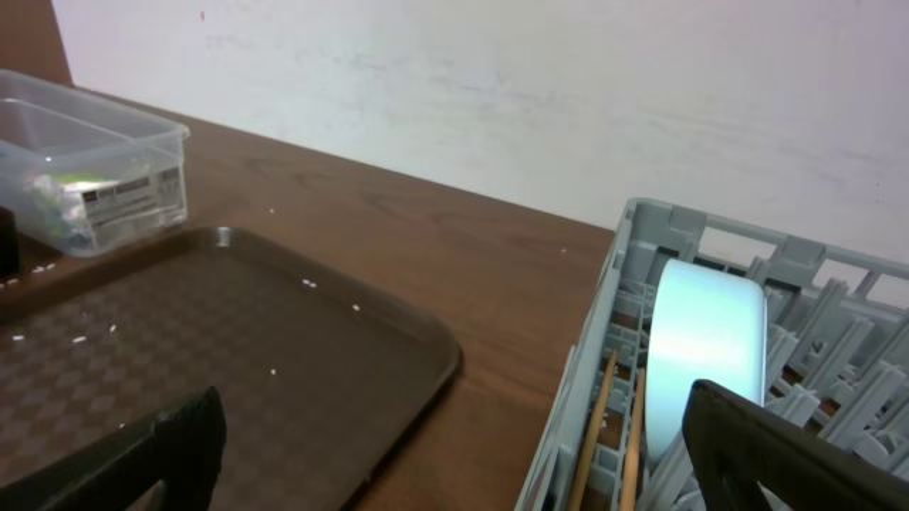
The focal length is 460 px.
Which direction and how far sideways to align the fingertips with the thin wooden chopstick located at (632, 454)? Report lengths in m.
0.108 m right

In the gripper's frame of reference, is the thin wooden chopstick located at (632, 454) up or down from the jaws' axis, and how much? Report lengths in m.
0.151 m down

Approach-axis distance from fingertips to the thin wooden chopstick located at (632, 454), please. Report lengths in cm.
12.7 cm

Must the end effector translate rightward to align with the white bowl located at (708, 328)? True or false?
true

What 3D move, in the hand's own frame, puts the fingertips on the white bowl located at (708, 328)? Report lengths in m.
0.126 m right, 0.056 m down, 0.119 m forward

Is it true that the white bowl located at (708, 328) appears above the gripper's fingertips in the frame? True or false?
true

